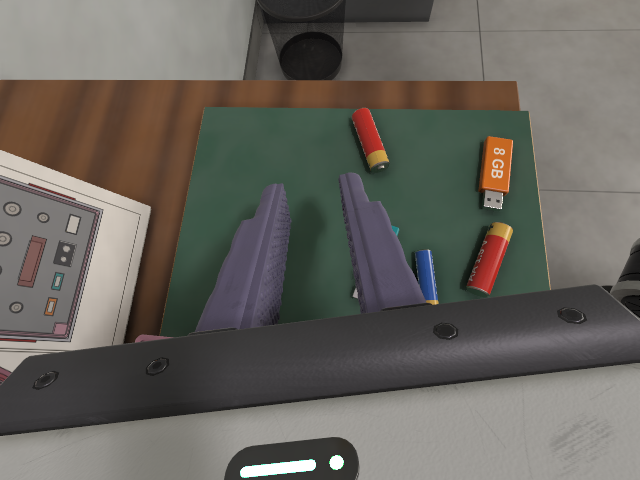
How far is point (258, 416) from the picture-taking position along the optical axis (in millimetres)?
60

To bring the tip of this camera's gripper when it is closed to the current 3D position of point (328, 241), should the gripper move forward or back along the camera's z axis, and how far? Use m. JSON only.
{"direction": "forward", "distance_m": 0.051}

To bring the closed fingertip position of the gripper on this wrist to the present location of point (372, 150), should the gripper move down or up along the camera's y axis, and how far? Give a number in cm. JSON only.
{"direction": "up", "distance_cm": 4.1}

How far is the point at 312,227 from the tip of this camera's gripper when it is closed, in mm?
57

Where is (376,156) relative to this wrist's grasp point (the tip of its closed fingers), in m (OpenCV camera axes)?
(0.044, -0.036, 0.053)

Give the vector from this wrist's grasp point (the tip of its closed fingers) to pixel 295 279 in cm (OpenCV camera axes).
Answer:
(-1.4, 5.1, 4.4)

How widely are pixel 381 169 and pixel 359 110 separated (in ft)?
0.161

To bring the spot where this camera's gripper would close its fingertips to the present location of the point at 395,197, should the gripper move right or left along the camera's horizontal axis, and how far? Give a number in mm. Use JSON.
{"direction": "right", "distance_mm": 58}

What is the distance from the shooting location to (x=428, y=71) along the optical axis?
4.016ft

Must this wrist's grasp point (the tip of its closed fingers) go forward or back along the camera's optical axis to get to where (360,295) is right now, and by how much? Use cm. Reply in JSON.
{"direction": "back", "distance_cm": 9.2}

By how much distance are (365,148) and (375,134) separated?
0.041 ft

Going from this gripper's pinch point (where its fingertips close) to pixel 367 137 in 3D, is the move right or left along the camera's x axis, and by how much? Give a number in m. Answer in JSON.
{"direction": "right", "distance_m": 0.038}

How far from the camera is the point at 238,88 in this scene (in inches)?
12.52

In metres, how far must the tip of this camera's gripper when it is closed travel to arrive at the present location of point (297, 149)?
0.090

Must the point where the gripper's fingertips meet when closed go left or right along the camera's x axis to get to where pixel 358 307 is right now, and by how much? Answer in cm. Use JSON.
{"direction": "right", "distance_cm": 2.9}

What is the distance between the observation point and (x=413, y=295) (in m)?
0.099

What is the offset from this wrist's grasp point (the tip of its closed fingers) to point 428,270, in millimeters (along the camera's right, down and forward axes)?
(74, 43, 29)

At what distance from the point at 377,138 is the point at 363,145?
0.037ft

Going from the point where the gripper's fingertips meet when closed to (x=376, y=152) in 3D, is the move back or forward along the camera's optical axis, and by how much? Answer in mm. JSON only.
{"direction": "forward", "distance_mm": 54}

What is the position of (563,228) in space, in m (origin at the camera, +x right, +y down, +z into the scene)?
(0.687, -0.032, 1.028)
